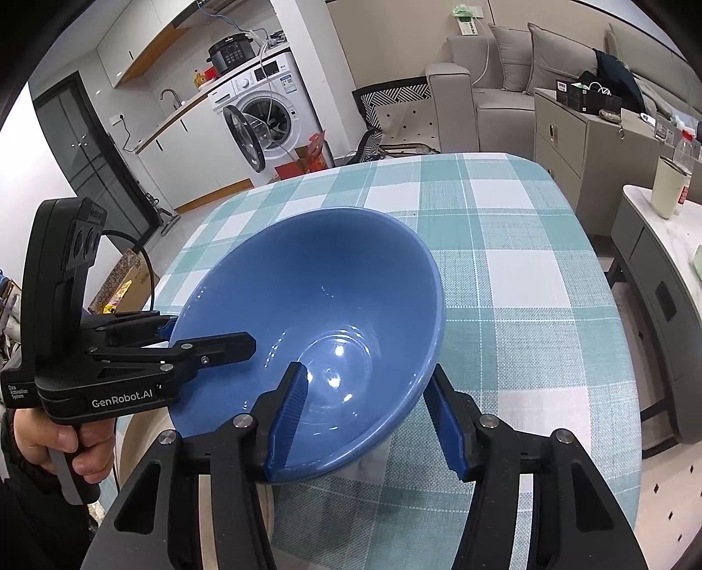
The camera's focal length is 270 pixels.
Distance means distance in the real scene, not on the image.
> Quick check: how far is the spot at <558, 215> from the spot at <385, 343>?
275mm.
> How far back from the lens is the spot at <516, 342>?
187mm.
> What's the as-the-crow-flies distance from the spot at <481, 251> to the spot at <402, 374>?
178mm.
